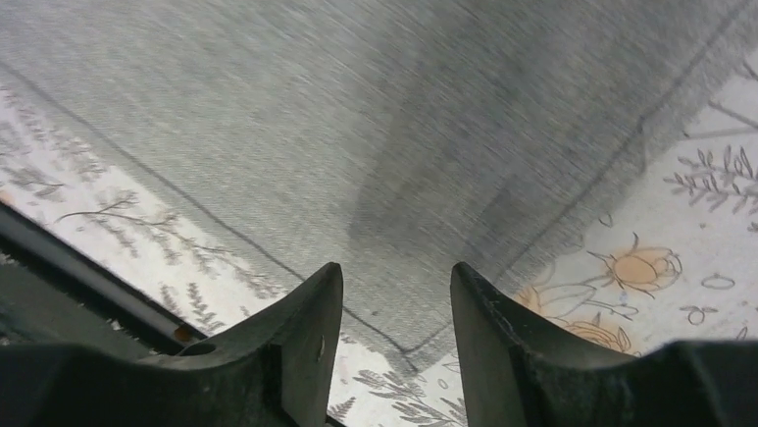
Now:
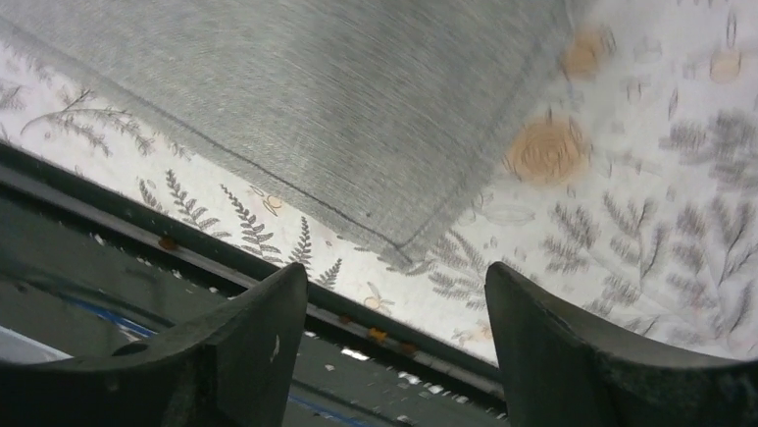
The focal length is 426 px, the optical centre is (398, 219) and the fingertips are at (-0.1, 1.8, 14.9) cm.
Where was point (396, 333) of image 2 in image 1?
out of view
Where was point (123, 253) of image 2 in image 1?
[137, 343]
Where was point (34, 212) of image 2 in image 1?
[60, 290]
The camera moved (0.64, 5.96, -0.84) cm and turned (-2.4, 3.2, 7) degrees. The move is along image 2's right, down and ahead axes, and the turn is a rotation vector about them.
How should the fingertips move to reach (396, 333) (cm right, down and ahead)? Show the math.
Same point in image 1: out of view, so can't triangulate
Estimated depth ≈ 23.5 cm
Right of the camera = (x − centre x) × depth ÷ focal length = (396 − 398) × 23.5 ÷ 426 = -0.1 cm
Down from the camera = (y − centre y) × depth ÷ focal length = (333 − 219) × 23.5 ÷ 426 = 6.3 cm
Offset = (right, down, depth) − fingertips = (-0.1, 6.3, 23.5) − (-0.1, 1.8, 14.9) = (0.0, 4.5, 8.6) cm
Would the fingertips close on that exact spot? no
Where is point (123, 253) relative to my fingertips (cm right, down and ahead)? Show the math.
Same point in image 1: (137, 343)
Lens distortion: small
Corrected for the turn = (137, 343) rotated by (2.4, -3.2, -7) degrees = (124, 361)
Disparity in y = 361 − 253 = 108 px
Pixels from centre = 361 − 219 = 142 px
Depth = (focal length × move down − pixels from centre × move ahead) ÷ disparity = (426 × 5.96 − 142 × (-0.84)) ÷ 108 = (2538.96 − (-119.28)) ÷ 108 = 2658.24 ÷ 108 = 24.6 cm
Right of the camera ≈ -16.1 cm
Down from the camera ≈ 2.0 cm
Offset = (right, down, depth) − fingertips = (-16.1, 2.0, 24.6) − (-0.1, 1.8, 14.9) = (-16.0, 0.2, 9.7) cm
Would the fingertips close on that exact spot? no
